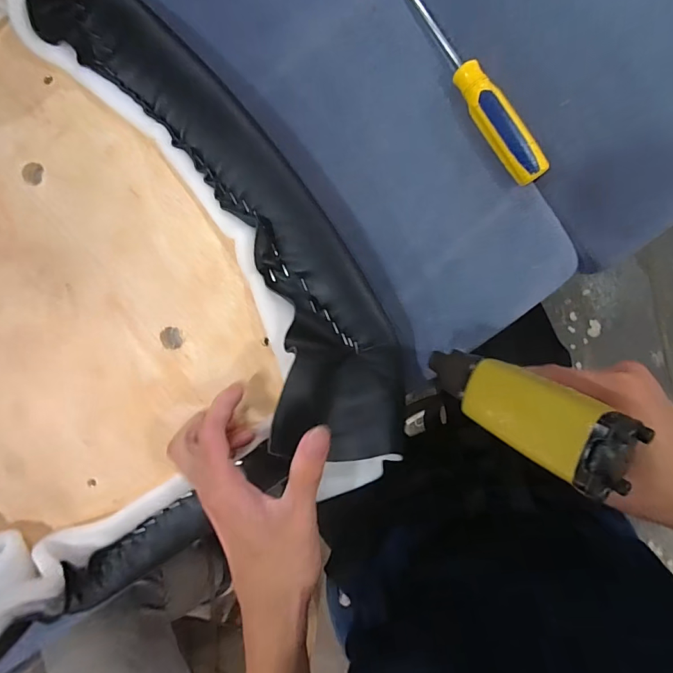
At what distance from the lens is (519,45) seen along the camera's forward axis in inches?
13.20

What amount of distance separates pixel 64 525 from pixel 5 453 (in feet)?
0.258

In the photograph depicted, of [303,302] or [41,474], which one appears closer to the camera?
[303,302]

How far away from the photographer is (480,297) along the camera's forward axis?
367 millimetres

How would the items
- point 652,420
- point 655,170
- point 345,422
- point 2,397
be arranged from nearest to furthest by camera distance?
point 652,420
point 345,422
point 655,170
point 2,397

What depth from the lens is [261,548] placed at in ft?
0.907

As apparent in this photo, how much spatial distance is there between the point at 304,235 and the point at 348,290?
5.8 centimetres

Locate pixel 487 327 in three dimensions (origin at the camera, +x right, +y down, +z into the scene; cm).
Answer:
(14.0, -0.9, 36.9)

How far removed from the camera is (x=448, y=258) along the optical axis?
36.8cm

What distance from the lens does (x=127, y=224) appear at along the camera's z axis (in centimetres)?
34.4

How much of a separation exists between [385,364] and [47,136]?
330 mm

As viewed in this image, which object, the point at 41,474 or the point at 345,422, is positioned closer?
the point at 345,422

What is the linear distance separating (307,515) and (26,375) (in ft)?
0.886

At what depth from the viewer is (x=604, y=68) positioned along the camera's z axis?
0.326 m

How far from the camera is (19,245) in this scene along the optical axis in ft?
1.176

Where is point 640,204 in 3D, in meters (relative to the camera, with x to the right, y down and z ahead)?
(0.275, -0.119, 0.346)

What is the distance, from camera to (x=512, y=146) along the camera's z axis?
329 mm

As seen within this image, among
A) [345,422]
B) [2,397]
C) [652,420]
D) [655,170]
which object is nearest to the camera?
[652,420]

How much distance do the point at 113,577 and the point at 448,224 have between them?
0.431 metres

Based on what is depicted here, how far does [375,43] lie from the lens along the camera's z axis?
35.0cm

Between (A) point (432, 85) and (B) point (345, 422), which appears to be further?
(A) point (432, 85)

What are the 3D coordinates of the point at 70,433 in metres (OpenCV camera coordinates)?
(-0.219, 0.079, 0.372)

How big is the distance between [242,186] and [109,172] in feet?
0.353
